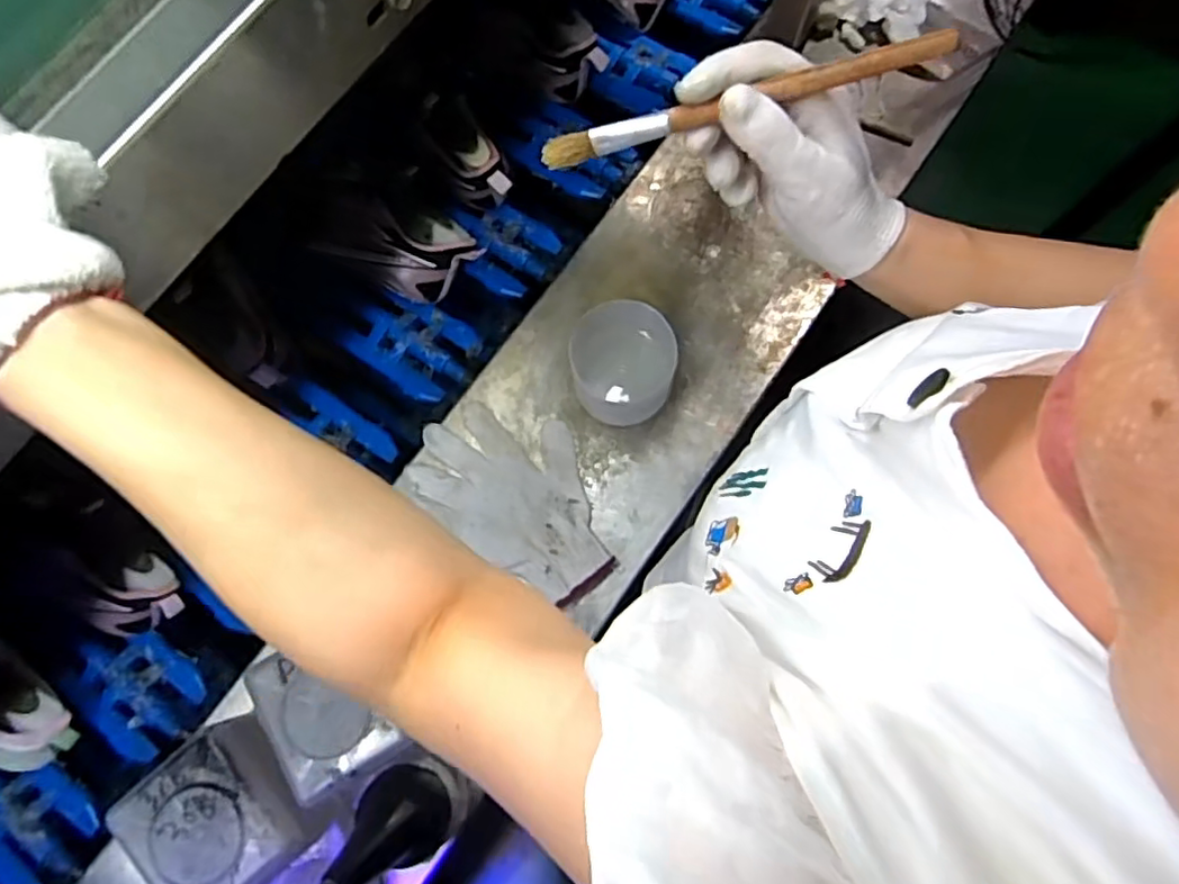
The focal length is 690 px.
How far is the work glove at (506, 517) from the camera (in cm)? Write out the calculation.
Opposite edges: (427, 425), (610, 573)
Actual size across the line of sight ≈ 21.7 cm
Size in the image = sqrt((610 - 427)^2 + (573 - 425)^2) = 235 px
Depth = focal length * actual size / size in the image = 690 * 21.7 / 235 = 63.7 cm
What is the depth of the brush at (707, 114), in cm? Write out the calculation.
Opposite edges: (541, 159), (959, 34)
Actual size across the line of sight ≈ 20.7 cm
Size in the image = sqrt((959 - 541)^2 + (159 - 34)^2) = 436 px
Depth = focal length * actual size / size in the image = 690 * 20.7 / 436 = 32.8 cm
